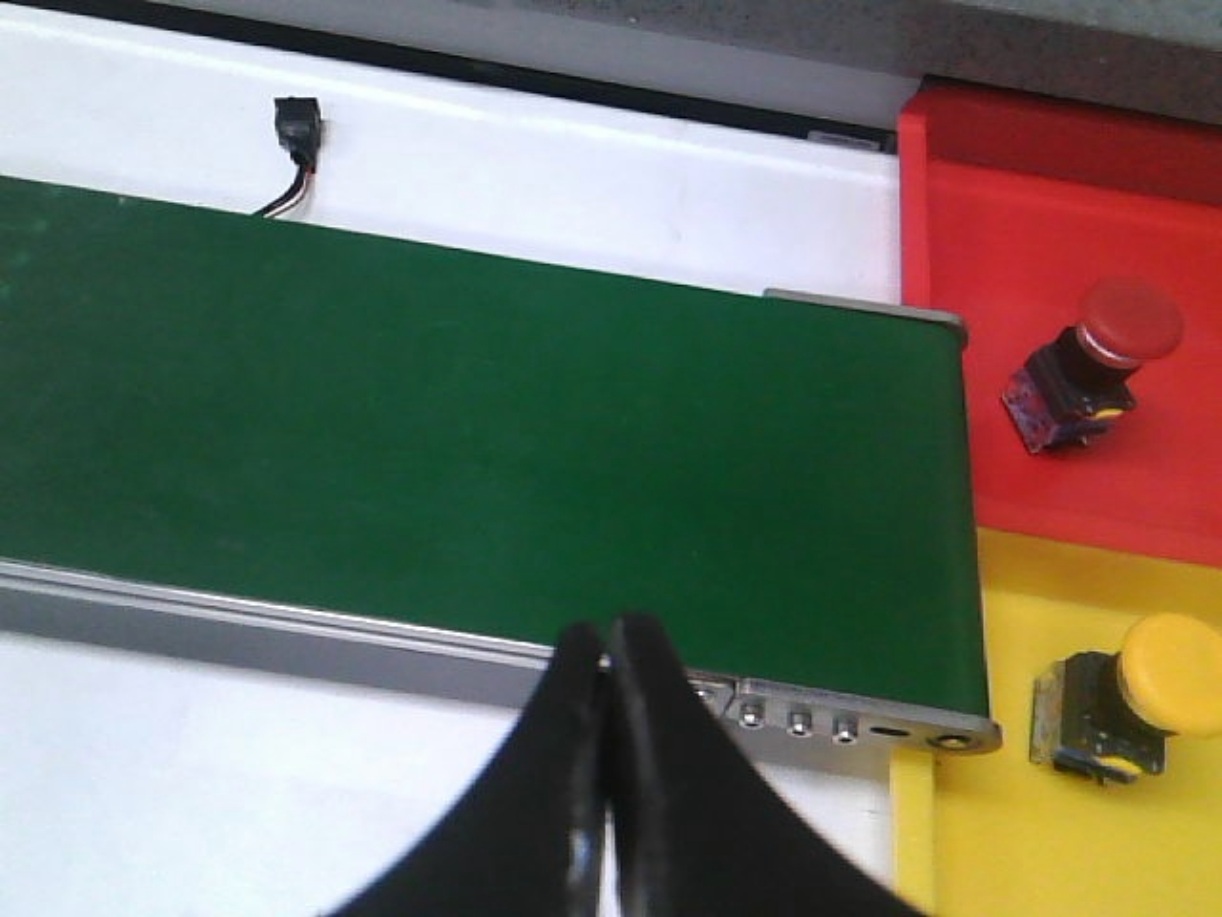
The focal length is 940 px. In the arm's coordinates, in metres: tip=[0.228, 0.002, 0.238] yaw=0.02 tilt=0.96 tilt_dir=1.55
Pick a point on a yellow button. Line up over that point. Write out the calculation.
Yellow button: pixel (1173, 650)
Where the gripper would land: (594, 901)
Gap right in the picture ≈ 0.176 m
Gap up in the picture ≈ 0.066 m
Picture right, in the arm's axes = (cos(yaw), sin(yaw)) = (cos(0.02), sin(0.02)) = (1.000, 0.020)
Picture up, in the arm's axes = (-sin(yaw), cos(yaw)) = (-0.020, 1.000)
Move = gap right × picture right + gap up × picture up = 0.176 × (1.000, 0.020) + 0.066 × (-0.020, 1.000) = (0.175, 0.070) m
Target = tip + move = (0.228, 0.002) + (0.175, 0.070) = (0.403, 0.072) m
Distance to move = √(0.175² + 0.070²) = 0.188 m
Lined up already (within 0.02 m)? 0.188 ≥ 0.02, so no
